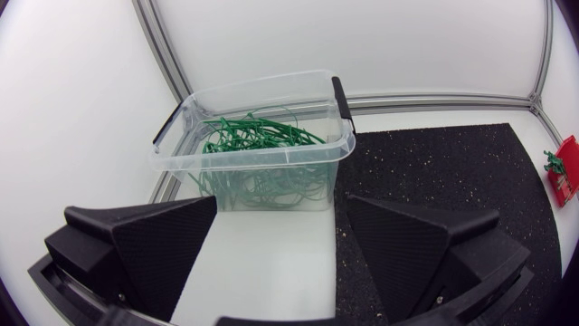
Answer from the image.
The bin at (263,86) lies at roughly 360 millimeters from the camera.
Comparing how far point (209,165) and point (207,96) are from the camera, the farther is point (207,96).
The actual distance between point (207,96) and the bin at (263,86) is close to 120 millimeters.
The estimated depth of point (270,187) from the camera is 287 millimeters.
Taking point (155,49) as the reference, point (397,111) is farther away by 73 millimeters.
